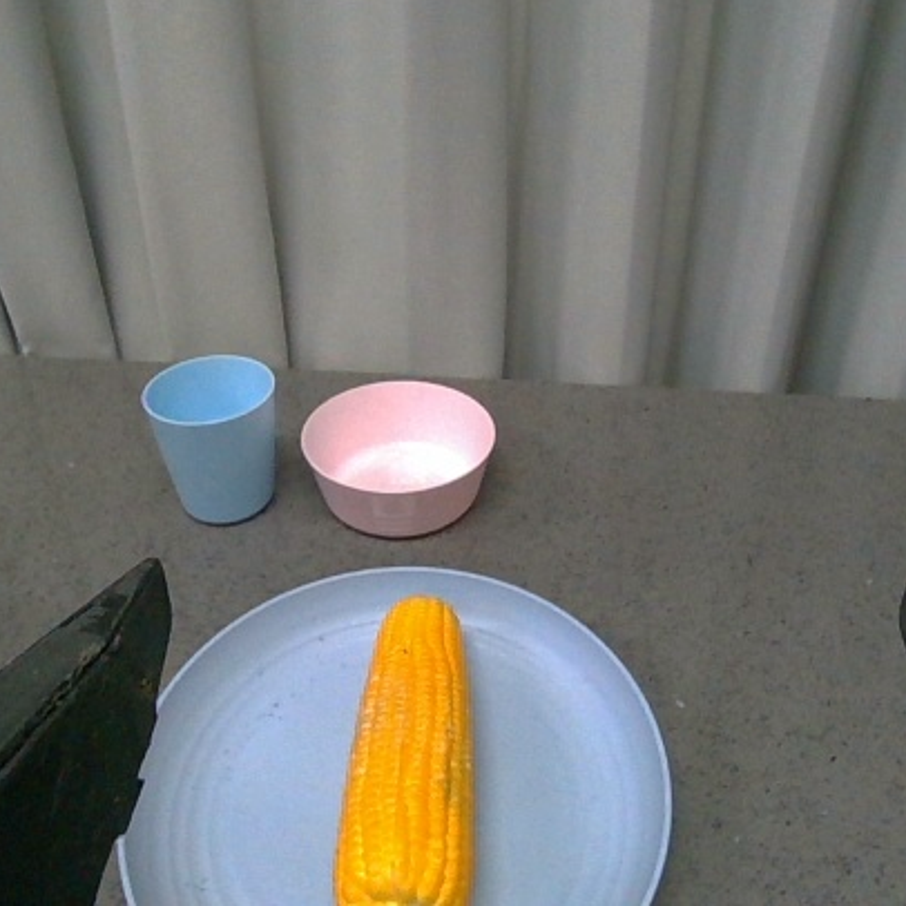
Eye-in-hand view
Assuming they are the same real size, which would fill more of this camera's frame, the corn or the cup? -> The corn
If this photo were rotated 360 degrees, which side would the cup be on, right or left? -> Left
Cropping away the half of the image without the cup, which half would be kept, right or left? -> Left
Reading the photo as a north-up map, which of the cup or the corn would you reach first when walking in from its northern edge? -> The cup
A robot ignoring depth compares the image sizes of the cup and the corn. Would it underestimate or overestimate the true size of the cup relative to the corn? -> Underestimate
